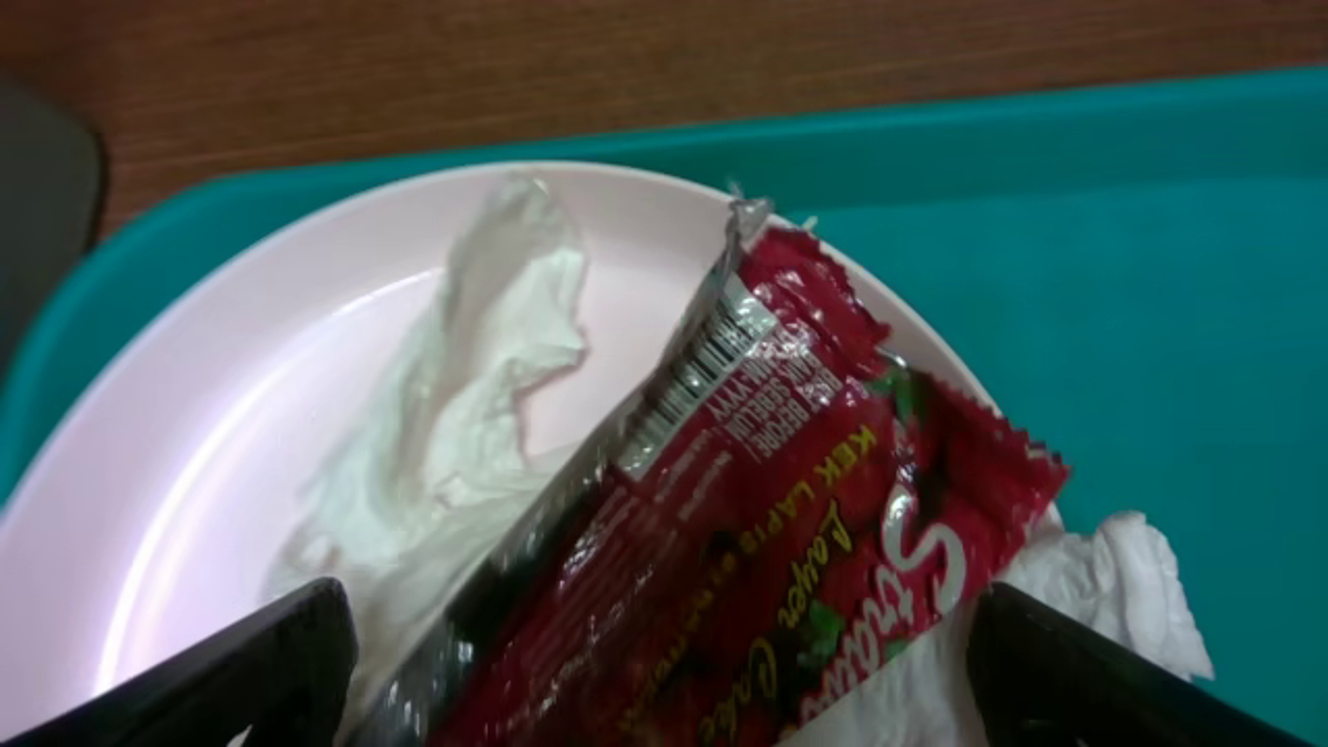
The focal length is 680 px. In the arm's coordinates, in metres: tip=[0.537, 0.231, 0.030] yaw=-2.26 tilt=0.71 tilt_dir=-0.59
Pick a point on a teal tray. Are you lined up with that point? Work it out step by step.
Teal tray: pixel (1090, 225)
Spot straight below the gripper: (671, 605)
Error right in the picture ≈ 0.087 m
Error up in the picture ≈ 0.075 m
Picture right, in the arm's axes = (cos(yaw), sin(yaw)) = (cos(-2.26), sin(-2.26)) = (-0.636, -0.772)
Picture up, in the arm's axes = (-sin(yaw), cos(yaw)) = (0.772, -0.636)
Move = error right × picture right + error up × picture up = 0.087 × (-0.636, -0.772) + 0.075 × (0.772, -0.636) = (0.003, -0.115) m
Target = tip + move = (0.537, 0.231) + (0.003, -0.115) = (0.540, 0.116) m
Length of the move = √(0.003² + (-0.115)²) = 0.115 m
Lined up (within 0.02 m)? 0.115 ≥ 0.02, so no
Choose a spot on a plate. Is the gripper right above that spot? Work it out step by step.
Plate: pixel (150, 519)
Spot straight below the gripper: (671, 605)
Error right in the picture ≈ -0.100 m
Error up in the picture ≈ 0.014 m
Picture right, in the arm's axes = (cos(yaw), sin(yaw)) = (cos(-2.26), sin(-2.26)) = (-0.636, -0.772)
Picture up, in the arm's axes = (-sin(yaw), cos(yaw)) = (0.772, -0.636)
Move = error right × picture right + error up × picture up = -0.100 × (-0.636, -0.772) + 0.014 × (0.772, -0.636) = (0.074, 0.068) m
Target = tip + move = (0.537, 0.231) + (0.074, 0.068) = (0.611, 0.299) m
Length of the move = √(0.074² + 0.068²) = 0.100 m
Lined up (within 0.02 m)? 0.100 ≥ 0.02, so no
